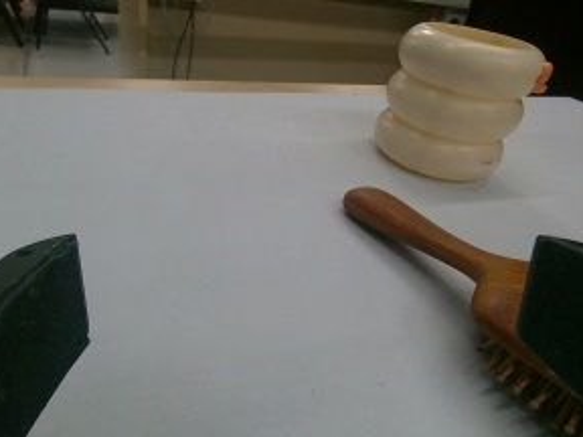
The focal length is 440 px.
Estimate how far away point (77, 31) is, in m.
3.349
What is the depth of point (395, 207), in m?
0.258
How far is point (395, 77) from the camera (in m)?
0.341
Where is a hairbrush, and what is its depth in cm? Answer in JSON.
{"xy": [452, 251], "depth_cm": 22.2}
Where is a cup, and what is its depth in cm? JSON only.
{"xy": [460, 100], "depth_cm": 30.7}
